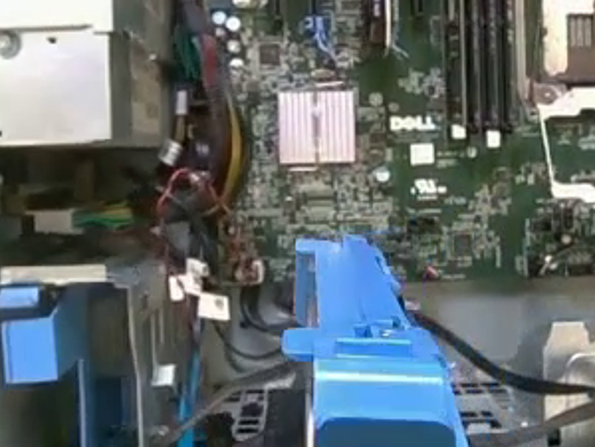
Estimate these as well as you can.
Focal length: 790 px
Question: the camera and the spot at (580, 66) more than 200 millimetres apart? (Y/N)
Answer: Y

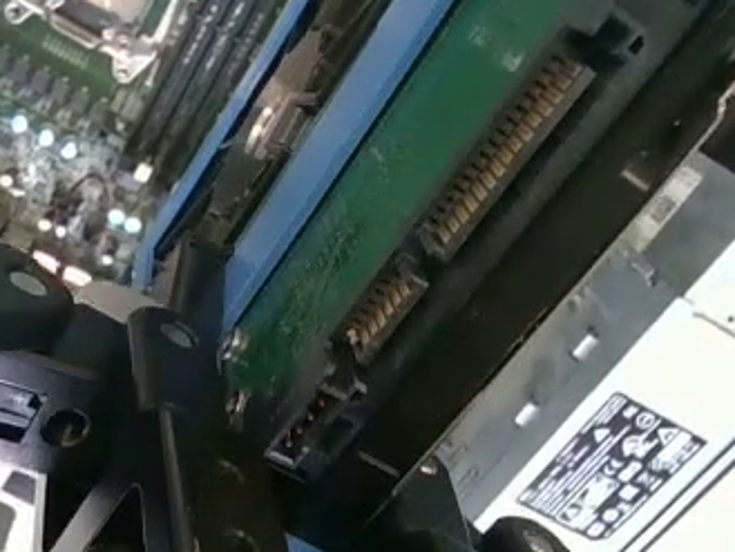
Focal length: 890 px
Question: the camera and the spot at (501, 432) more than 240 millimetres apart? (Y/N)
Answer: Y

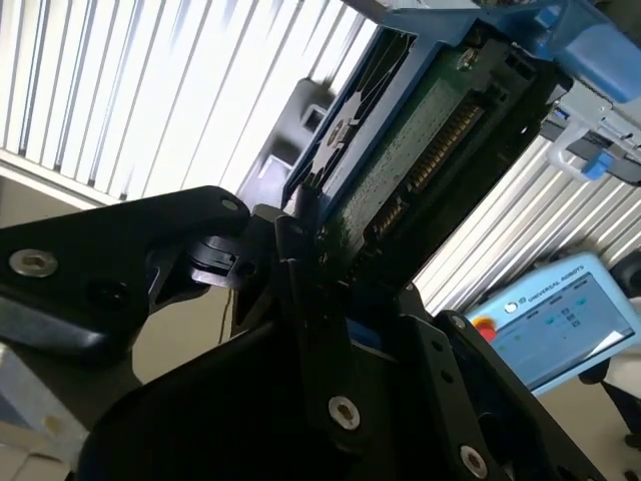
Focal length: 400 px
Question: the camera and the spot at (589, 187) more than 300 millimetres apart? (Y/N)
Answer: Y

